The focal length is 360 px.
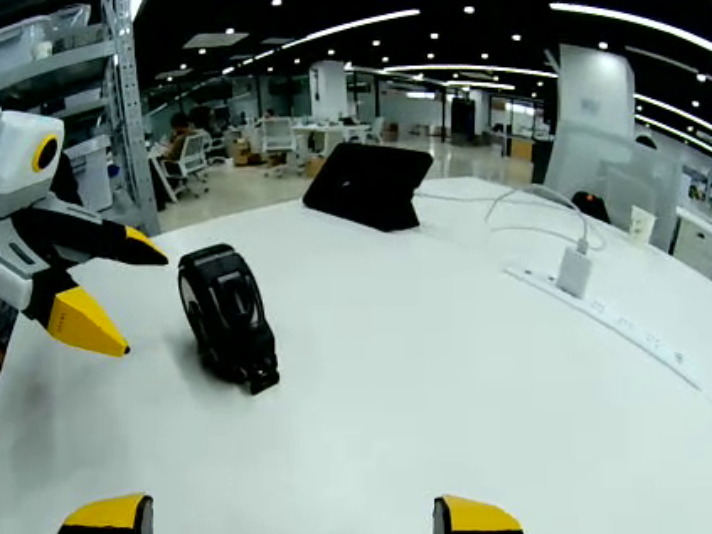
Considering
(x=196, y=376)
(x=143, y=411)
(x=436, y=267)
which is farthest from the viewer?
(x=436, y=267)

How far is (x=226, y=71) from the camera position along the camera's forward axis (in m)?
5.21

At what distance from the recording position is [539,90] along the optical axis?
477.2 centimetres

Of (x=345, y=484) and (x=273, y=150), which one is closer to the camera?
(x=345, y=484)

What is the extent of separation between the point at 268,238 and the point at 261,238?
1.0cm

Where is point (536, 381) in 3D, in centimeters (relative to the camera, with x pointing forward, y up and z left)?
(25.0, -8.4, -14.8)

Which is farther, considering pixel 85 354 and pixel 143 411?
pixel 85 354

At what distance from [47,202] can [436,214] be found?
58.2 cm

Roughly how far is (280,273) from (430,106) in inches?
233.56

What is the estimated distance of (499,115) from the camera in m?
5.38

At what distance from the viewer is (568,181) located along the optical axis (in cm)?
97.1

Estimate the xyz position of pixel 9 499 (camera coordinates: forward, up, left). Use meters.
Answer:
(0.107, -0.142, 0.219)

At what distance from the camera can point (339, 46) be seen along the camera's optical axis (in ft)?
17.31

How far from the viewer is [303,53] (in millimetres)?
5288

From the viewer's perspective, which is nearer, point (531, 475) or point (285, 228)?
point (531, 475)

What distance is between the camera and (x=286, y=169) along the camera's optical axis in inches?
188.96

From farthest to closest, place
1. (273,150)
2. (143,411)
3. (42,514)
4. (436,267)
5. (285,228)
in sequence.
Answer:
(273,150) > (285,228) > (436,267) > (143,411) > (42,514)

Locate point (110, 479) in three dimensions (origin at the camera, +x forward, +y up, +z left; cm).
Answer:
(14.7, -12.4, 14.4)

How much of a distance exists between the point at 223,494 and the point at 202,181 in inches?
183.31

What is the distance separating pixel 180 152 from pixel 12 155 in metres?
4.08

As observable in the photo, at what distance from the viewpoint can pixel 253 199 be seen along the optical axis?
3469mm

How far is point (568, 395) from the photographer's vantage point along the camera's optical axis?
23.6cm

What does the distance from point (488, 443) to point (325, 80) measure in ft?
19.89
